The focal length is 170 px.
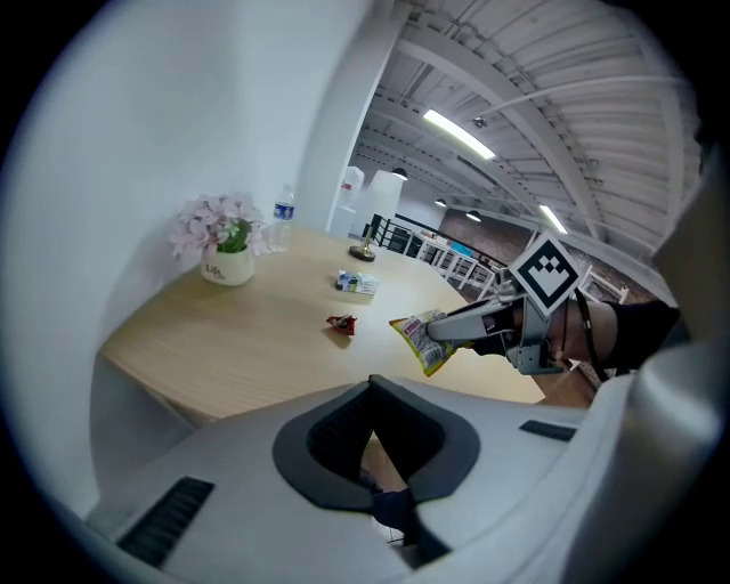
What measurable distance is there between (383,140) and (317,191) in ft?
14.51

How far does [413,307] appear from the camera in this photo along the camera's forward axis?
0.53 meters

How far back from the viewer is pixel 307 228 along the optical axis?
92.3 centimetres

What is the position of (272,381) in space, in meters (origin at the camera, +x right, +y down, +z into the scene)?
(-0.134, 0.132, 0.203)

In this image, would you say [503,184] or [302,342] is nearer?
[302,342]

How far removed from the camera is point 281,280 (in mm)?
420

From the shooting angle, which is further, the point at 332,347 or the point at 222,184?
the point at 222,184

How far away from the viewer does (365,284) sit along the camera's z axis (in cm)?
48.5

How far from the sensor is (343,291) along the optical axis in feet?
1.56

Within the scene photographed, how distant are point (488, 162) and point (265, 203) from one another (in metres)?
4.57

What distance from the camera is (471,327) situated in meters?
0.17

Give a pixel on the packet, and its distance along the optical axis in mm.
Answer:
[422,339], 210 mm

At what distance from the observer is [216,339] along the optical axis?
214 mm

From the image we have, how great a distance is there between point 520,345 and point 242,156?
2.412ft

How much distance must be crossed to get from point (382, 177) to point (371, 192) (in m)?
0.07

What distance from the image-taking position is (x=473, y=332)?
17.3cm

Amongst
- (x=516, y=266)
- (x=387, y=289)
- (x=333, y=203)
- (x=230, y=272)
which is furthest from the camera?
(x=333, y=203)

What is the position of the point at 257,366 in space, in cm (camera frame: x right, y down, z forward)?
(-16.1, 11.6, 21.1)
